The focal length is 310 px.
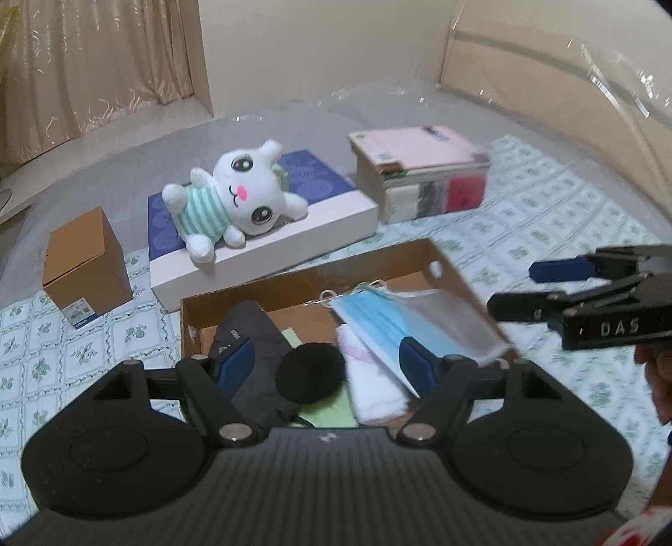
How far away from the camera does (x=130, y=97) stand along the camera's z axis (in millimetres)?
1363

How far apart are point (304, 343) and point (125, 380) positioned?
27.1 cm

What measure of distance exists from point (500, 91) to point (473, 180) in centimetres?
107.8

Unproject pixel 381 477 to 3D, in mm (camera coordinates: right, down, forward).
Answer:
(10, 39, 47)

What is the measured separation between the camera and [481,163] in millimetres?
517

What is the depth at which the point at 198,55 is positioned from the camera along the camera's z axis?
1.002m

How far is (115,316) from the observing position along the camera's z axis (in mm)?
403

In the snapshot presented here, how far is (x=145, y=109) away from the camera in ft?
4.633

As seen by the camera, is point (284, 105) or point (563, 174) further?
point (284, 105)

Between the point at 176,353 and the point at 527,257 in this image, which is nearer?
the point at 176,353

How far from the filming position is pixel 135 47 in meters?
1.171

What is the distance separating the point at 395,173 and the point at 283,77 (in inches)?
36.08

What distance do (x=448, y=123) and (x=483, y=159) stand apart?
54.1cm

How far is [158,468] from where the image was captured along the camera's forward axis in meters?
0.044

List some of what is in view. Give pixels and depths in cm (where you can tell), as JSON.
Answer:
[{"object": "folded white cloth", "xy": [374, 387], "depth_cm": 30.7}, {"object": "green striped shirt", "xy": [204, 213], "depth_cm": 38.2}, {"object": "green-flowered cloth", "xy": [525, 235], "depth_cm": 51.0}, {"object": "open cardboard tray", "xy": [445, 269], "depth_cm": 39.1}, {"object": "small brown carton", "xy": [86, 269], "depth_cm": 35.3}, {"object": "dark grey cloth", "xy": [256, 336]}]

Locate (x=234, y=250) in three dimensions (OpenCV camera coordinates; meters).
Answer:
(-0.128, -0.022, 0.419)

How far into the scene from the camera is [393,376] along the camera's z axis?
31.3 centimetres

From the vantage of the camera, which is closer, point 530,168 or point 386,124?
point 530,168
